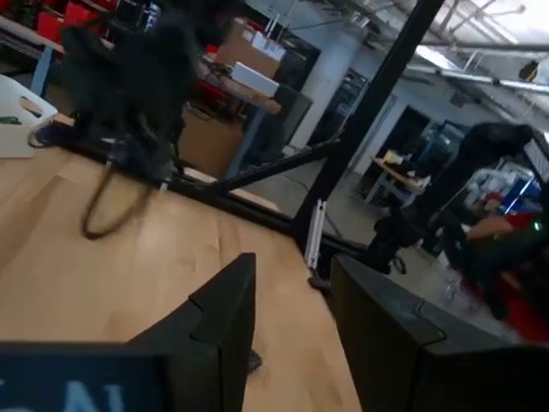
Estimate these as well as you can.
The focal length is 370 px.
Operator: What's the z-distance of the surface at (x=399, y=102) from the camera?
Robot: 5.535 metres
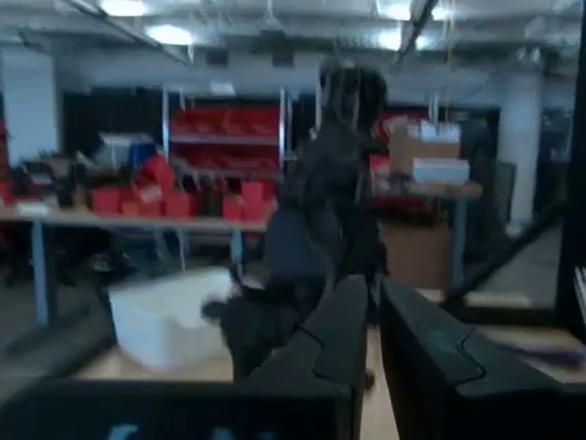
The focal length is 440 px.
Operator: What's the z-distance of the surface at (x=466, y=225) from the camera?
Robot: 2.520 metres
